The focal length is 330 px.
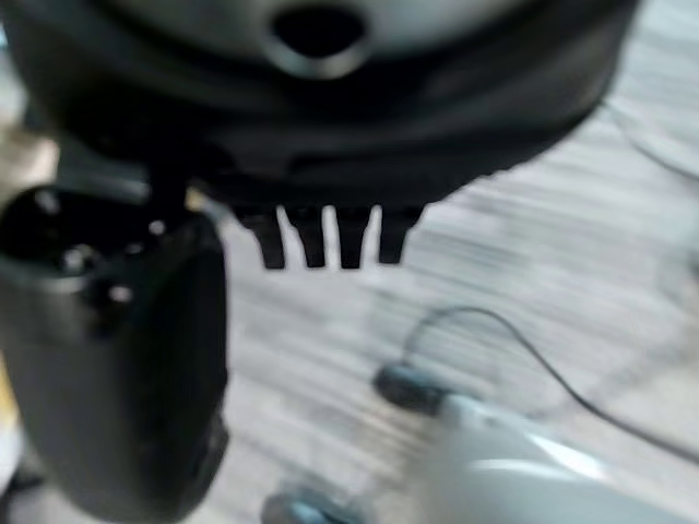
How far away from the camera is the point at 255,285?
662 millimetres

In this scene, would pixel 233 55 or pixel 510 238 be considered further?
pixel 510 238

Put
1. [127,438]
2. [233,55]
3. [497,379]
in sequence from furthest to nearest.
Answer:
[497,379]
[127,438]
[233,55]

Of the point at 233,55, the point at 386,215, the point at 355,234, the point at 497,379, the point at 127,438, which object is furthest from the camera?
the point at 497,379

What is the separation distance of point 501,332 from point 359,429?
11.53 inches

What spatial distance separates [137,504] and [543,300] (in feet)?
1.896

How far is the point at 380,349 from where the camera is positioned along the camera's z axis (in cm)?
58.2

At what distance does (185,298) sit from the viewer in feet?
0.236

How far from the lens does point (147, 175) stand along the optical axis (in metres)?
0.062

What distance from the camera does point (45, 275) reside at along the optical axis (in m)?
0.054

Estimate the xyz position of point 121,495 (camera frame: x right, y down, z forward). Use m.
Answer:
(-0.051, 0.050, 0.073)

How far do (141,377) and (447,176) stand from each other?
73mm

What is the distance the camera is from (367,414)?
574 millimetres

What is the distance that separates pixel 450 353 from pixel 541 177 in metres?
0.330

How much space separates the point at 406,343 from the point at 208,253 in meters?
0.529

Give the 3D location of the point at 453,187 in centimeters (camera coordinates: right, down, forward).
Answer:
(2.3, -1.9, 7.1)

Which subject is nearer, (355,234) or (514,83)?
(514,83)

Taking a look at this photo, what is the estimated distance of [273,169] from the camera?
0.061 m

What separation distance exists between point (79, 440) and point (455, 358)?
1.799 feet

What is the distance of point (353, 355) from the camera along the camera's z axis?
59.4 centimetres

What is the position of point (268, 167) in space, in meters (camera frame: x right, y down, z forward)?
(-0.015, -0.019, 0.061)

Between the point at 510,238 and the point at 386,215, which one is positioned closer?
the point at 386,215

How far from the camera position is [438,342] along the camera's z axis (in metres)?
0.559
